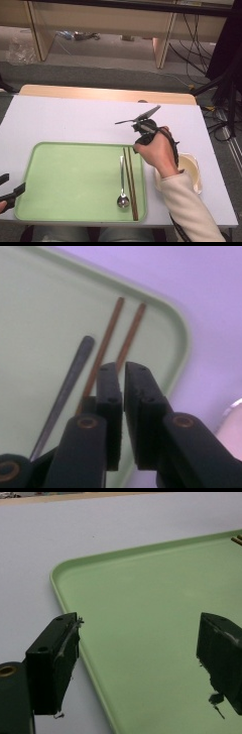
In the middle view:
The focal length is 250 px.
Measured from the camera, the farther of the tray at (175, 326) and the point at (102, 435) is the tray at (175, 326).
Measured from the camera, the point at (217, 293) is 0.199 m away.
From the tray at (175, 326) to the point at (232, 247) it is 0.078 m.
